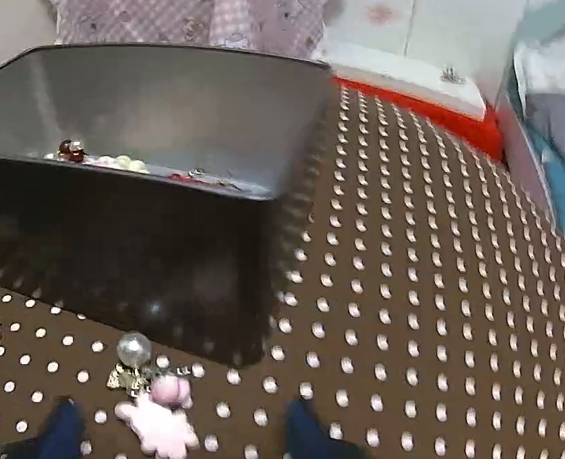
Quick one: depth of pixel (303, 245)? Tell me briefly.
About 0.179 meters from the camera.

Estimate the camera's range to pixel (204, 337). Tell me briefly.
About 0.125 meters from the camera.

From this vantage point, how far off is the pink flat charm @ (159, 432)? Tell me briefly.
Maybe 0.106 meters.

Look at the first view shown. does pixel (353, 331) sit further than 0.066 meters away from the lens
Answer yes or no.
yes

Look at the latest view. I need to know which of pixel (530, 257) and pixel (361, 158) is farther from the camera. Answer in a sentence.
Pixel (361, 158) is further.

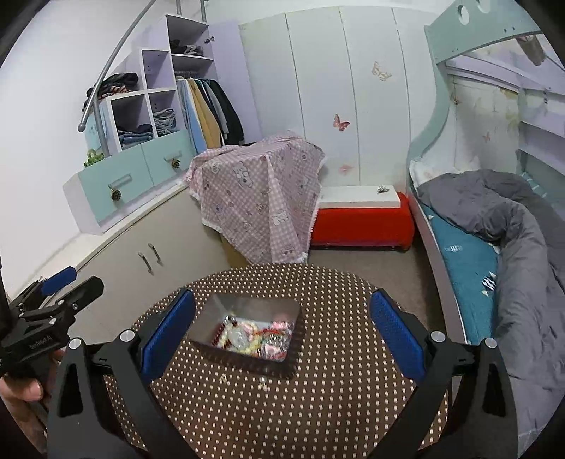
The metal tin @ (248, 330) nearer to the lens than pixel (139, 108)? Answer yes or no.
yes

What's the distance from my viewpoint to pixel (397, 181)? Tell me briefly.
About 1.479 meters from the camera.

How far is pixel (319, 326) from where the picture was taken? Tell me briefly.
0.314 meters.

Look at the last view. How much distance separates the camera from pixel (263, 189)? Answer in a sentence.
It's about 1.019 meters away.

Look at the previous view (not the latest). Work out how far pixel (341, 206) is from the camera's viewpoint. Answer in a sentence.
I'd estimate 0.203 meters.

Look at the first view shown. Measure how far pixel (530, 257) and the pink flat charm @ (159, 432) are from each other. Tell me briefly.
About 0.196 meters apart.

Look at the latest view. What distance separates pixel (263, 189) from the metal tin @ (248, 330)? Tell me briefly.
Roughly 0.784 meters in a straight line.

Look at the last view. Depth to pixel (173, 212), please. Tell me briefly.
About 0.985 meters from the camera.

